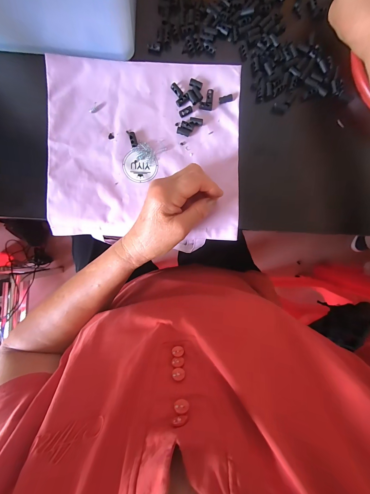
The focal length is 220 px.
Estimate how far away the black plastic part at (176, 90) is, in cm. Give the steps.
Endpoints: (172, 83), (182, 96)
Physical size ≈ 2.3 cm
Size in pixels = √((182 - 172)² + (96 - 83)²) = 16 px
Distance from the camera = focal length × physical size / size in pixels = 220 × 2.3 / 16 = 31.6 cm
